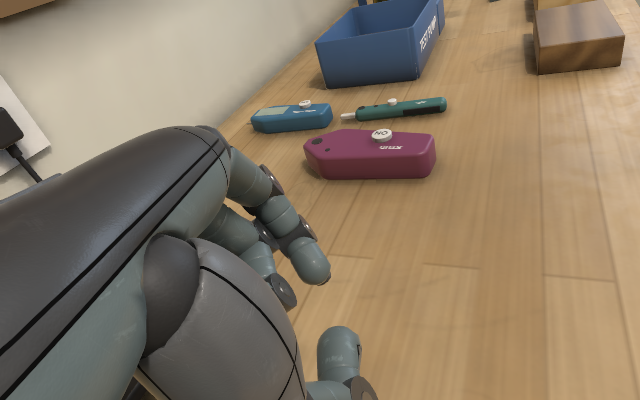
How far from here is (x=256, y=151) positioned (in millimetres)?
568

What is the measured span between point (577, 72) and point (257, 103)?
19.13 inches

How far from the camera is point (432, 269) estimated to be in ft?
1.039

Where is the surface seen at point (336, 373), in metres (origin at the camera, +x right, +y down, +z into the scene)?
(0.006, 0.064, 0.150)

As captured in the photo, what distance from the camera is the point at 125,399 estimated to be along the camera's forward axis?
27.8 cm

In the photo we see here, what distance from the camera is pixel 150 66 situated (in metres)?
0.559

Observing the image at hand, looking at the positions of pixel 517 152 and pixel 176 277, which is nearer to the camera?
pixel 176 277

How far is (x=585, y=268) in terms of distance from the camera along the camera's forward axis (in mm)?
282

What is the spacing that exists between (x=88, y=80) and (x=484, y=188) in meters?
0.459

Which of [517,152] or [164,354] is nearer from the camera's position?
[164,354]

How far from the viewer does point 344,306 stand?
0.310 m

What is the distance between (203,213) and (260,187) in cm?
6.9

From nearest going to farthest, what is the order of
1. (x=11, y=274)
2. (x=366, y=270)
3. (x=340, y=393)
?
(x=11, y=274) → (x=340, y=393) → (x=366, y=270)

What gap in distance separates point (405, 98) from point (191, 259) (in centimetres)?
53.8

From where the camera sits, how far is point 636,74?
0.469 metres

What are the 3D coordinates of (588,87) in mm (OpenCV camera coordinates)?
(314, -132, 474)

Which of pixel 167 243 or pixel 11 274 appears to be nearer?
pixel 11 274

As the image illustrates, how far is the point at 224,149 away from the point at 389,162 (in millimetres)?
296

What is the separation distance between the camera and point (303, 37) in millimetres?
942

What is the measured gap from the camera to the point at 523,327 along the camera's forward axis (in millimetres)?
259

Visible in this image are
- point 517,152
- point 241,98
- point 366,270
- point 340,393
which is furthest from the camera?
point 241,98

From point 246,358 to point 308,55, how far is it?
87.0 centimetres

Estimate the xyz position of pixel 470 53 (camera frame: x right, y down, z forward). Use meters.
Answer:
(0.242, -0.236, 0.652)
